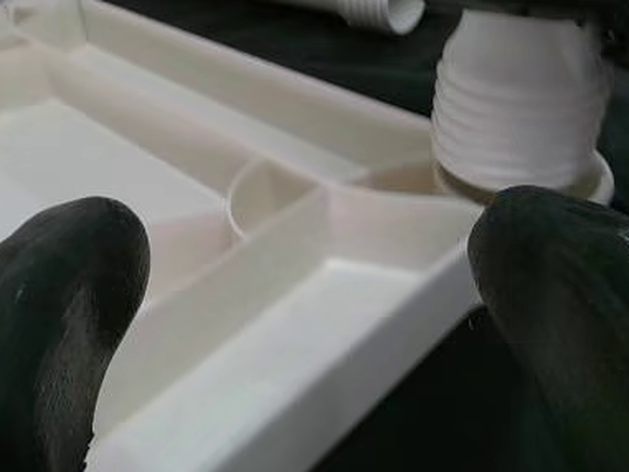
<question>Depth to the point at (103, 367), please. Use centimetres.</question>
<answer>The camera is 8.6 centimetres from the point at (103, 367).</answer>
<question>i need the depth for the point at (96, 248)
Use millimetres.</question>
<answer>That's 82 millimetres.</answer>
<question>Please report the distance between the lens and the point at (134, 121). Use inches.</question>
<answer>About 11.6 inches.</answer>
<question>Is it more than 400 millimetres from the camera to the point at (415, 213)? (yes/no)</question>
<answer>no</answer>
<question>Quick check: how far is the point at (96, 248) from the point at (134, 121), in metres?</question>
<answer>~0.225 metres</answer>
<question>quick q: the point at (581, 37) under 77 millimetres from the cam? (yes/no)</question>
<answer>no</answer>
